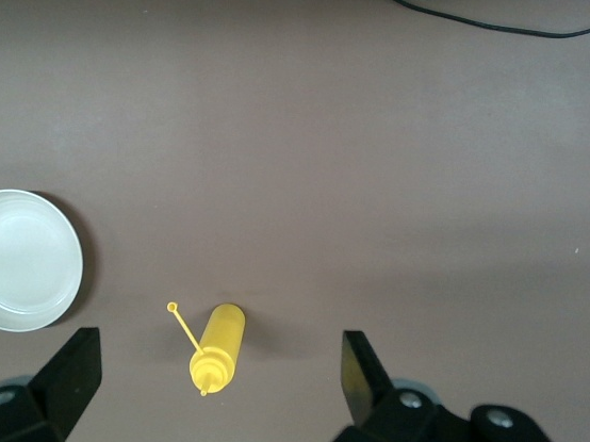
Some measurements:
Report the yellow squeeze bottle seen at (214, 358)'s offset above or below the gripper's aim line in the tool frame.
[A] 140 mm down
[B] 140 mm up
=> [A]
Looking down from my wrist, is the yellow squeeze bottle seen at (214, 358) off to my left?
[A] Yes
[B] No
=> [A]
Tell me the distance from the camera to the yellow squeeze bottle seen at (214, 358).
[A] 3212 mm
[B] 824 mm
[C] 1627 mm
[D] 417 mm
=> [D]
